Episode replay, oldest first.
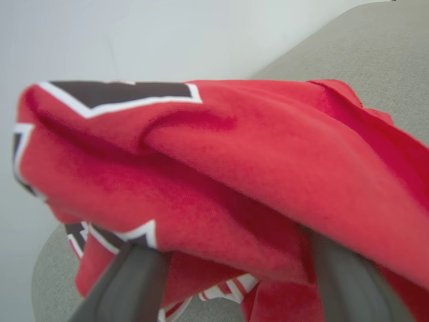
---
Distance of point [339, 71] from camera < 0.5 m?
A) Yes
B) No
A
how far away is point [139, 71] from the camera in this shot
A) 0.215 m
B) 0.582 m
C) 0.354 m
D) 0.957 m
C
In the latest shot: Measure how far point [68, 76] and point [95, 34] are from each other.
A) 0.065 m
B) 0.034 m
A
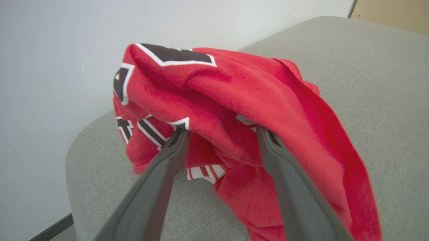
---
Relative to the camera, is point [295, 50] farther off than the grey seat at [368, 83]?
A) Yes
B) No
A
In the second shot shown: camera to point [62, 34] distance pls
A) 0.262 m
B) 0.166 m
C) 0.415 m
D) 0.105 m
A
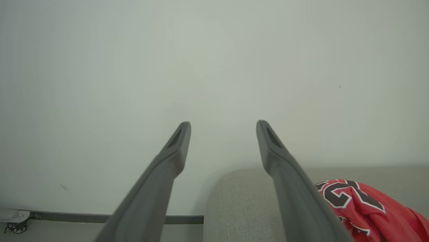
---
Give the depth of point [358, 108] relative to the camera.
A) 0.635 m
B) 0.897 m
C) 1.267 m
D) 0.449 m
D
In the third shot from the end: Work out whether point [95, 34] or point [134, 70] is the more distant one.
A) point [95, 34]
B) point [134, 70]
B
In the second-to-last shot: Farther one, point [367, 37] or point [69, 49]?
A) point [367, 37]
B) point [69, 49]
A
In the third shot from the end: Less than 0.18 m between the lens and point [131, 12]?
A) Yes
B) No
B
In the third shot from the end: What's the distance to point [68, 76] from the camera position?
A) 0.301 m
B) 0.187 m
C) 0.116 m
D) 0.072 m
A
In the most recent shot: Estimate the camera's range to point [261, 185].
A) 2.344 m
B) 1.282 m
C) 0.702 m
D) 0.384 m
D
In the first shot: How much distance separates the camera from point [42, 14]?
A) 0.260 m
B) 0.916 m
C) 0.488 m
A
